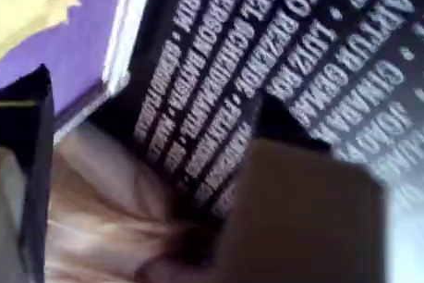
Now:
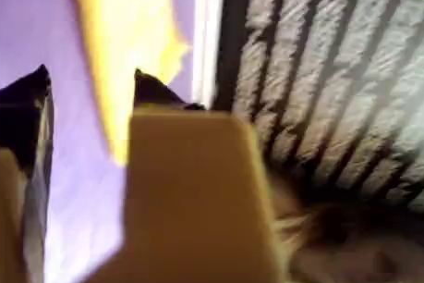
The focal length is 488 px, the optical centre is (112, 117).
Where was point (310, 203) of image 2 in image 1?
[179, 218]
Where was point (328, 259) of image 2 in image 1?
[173, 276]
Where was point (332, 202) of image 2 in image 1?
[199, 227]
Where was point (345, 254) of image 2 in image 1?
[189, 277]
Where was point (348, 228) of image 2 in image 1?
[203, 256]
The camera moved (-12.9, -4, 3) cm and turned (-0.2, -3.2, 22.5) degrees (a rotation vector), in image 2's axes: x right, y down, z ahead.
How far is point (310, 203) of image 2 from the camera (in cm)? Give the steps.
Match in image 1: (179, 218)
Lens distortion: small
Without the rotation = (179, 218) rotated by (0.2, 3.2, -22.5) degrees = (240, 178)
Shift in x = 240 - 310 = -70 px
Pixels from centre = 240 - 112 = 128 px
Depth = (focal length · move right - pixels from centre · move ahead) / shift = (488 · (-12.9) - 128 · 3) / (-70) = (-6295.2 - 384) / (-70) = -6679.2 / (-70) = 95.4 cm
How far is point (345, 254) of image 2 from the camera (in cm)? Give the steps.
Match in image 1: (189, 277)
Lens distortion: small
Without the rotation = (189, 277) rotated by (0.2, 3.2, -22.5) degrees = (272, 230)
Shift in x = 272 - 345 = -73 px
Pixels from centre = 272 - 112 = 160 px
Depth = (focal length · move right - pixels from centre · move ahead) / shift = (488 · (-12.9) - 160 · 3) / (-73) = (-6295.2 - 480) / (-73) = -6775.2 / (-73) = 92.8 cm
